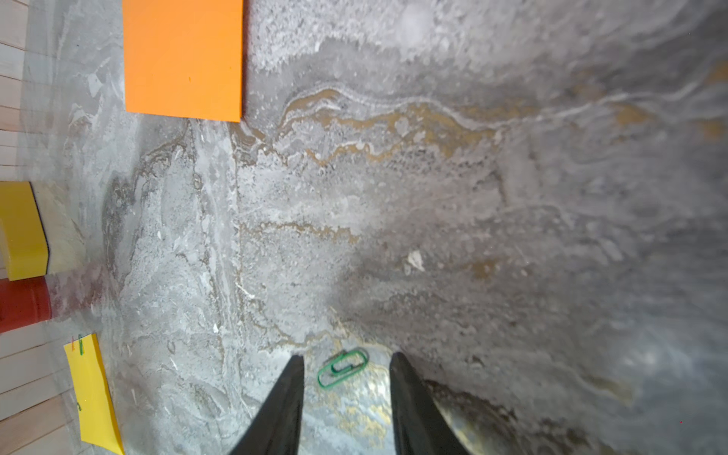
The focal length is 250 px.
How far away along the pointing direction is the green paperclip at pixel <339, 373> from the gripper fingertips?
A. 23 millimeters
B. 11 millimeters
B
